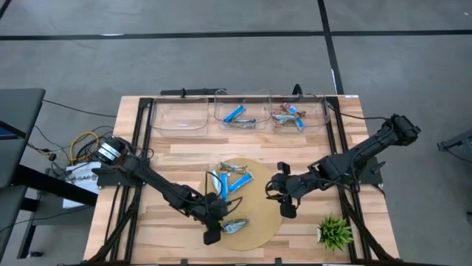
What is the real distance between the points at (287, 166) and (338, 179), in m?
0.194
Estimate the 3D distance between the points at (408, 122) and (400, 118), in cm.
2.5
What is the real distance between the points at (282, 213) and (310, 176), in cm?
16.1
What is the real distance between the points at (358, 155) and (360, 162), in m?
0.237
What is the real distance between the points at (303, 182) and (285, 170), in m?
0.160
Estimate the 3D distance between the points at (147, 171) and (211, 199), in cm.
29.9
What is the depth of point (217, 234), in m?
0.788
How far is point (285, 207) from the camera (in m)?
0.730
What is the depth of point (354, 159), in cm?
66.1
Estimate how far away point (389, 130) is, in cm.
64.6
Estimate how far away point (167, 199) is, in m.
0.709
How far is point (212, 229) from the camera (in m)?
0.803
